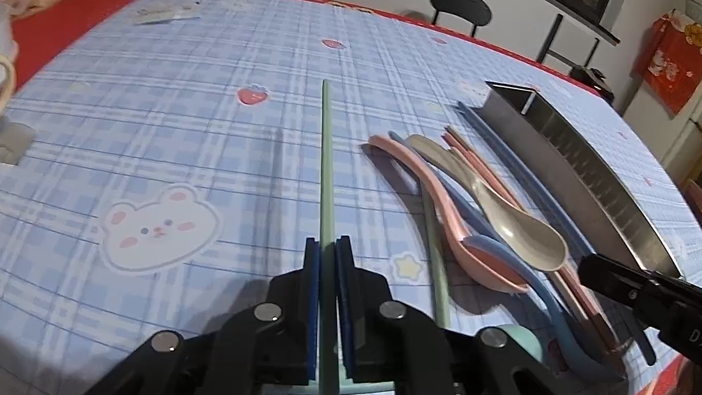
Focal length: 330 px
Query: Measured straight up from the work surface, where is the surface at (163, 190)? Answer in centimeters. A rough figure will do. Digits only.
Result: 0
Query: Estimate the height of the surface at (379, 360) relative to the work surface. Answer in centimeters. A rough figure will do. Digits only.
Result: 7
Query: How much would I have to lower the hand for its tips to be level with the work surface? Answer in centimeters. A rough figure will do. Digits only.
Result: 3
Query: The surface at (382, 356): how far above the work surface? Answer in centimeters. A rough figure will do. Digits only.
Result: 7
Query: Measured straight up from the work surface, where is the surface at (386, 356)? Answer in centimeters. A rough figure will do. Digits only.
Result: 7
